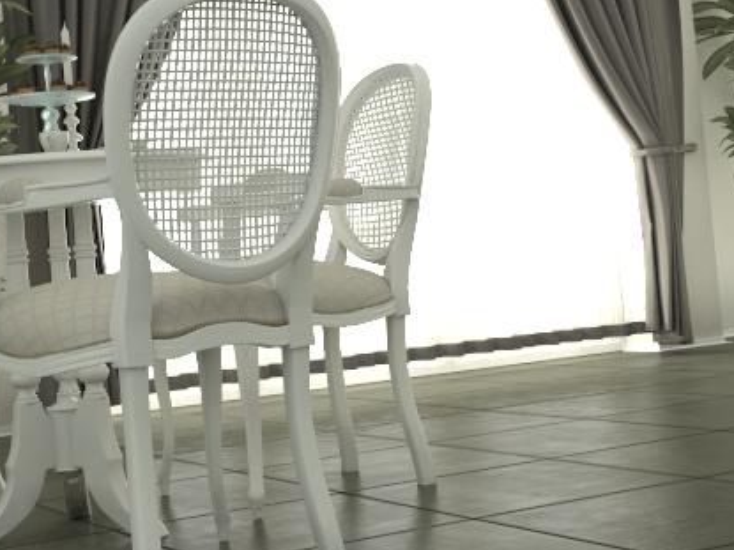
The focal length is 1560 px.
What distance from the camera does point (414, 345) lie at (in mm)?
6748

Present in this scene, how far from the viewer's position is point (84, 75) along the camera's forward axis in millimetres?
5791

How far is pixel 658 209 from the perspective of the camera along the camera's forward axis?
23.3ft

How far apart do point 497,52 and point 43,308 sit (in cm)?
445

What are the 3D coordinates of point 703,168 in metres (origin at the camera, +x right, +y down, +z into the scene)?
(1.64, -0.52, 7.61)

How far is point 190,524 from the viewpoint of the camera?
354cm

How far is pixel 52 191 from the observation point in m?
2.63

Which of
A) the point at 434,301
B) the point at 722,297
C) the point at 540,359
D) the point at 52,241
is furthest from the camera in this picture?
the point at 722,297

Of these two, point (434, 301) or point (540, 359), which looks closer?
point (434, 301)

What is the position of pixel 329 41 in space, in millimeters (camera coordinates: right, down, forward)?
(-66, -416, 2761)

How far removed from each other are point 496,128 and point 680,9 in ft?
4.36

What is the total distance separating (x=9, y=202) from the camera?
271 cm

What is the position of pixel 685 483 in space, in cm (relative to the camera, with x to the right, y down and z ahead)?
(71, 46, 355)

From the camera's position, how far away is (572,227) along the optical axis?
7081 mm

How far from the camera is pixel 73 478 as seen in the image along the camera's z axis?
11.6ft

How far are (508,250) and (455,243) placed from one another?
276 millimetres

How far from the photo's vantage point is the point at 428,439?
4.74 metres

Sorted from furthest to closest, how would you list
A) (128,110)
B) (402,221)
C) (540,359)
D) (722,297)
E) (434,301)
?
1. (722,297)
2. (540,359)
3. (434,301)
4. (402,221)
5. (128,110)

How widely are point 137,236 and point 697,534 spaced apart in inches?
47.0

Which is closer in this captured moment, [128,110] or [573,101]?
[128,110]

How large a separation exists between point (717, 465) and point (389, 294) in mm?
878

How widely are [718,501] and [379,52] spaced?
369 cm

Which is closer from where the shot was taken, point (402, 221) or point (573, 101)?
point (402, 221)
